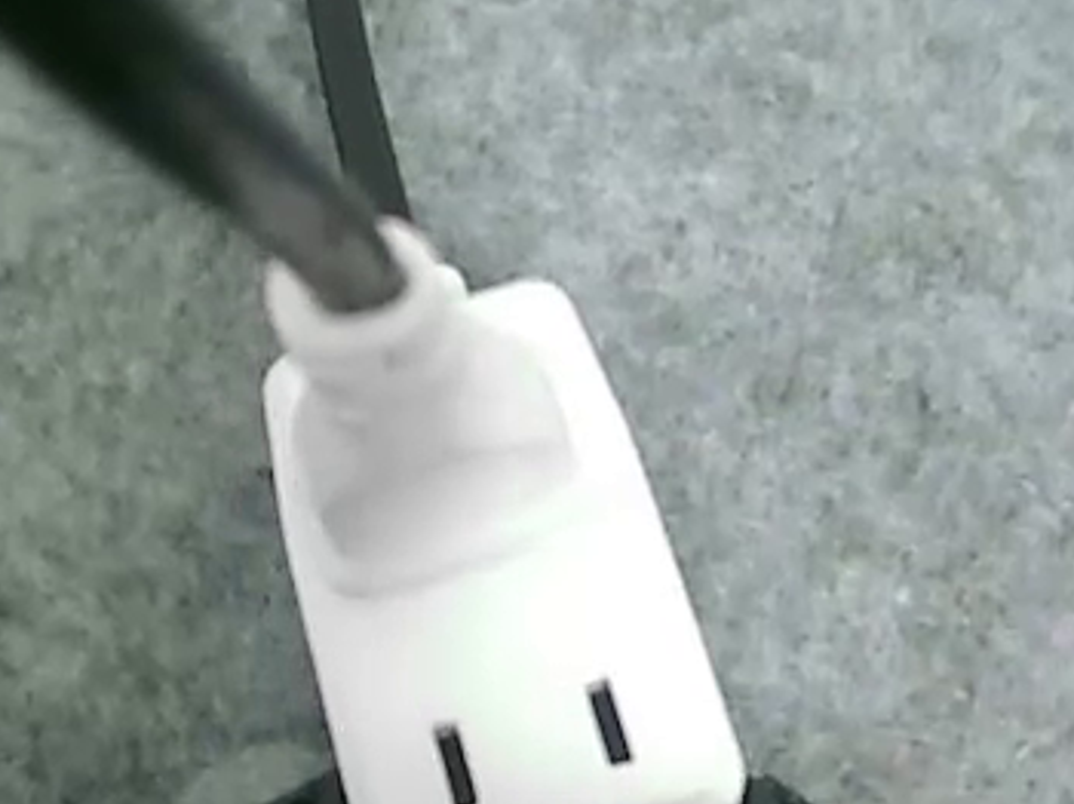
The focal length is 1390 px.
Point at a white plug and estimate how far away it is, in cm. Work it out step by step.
Location: (526, 719)
Edge pixels: (303, 612), (651, 502)
Span in pixels = √((651 − 303)² + (612 − 502)²) = 365 px
Actual span ≈ 2.8 cm
Distance from the camera = focal length × actual span / span in pixels = 1390 × 2.8 / 365 = 10.7 cm
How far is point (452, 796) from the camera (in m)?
0.103
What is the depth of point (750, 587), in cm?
13.8
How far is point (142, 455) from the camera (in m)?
0.133
